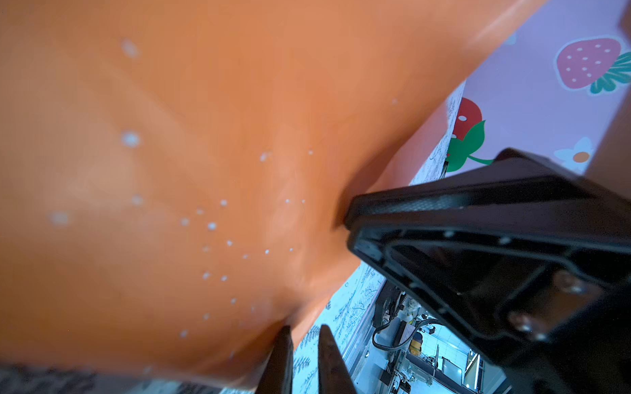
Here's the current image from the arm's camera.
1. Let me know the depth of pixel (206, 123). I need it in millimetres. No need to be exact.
41 mm
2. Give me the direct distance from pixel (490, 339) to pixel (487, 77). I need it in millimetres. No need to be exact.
520 mm
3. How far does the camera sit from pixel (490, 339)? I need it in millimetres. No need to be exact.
88 mm
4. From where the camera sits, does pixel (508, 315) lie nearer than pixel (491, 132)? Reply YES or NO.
YES
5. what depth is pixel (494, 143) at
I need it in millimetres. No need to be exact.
485 mm
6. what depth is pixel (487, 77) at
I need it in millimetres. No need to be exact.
454 mm
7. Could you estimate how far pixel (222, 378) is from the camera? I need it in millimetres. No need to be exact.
74 mm
